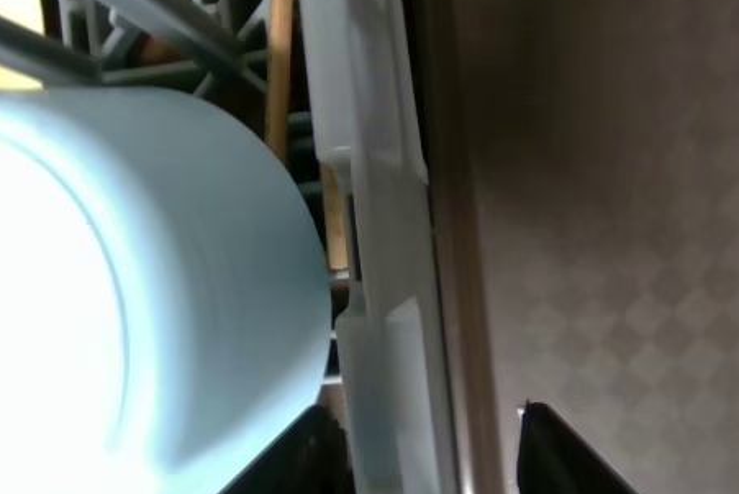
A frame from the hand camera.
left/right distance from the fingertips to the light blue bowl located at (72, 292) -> 6.3 centimeters left
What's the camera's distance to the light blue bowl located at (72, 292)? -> 9.8 centimeters
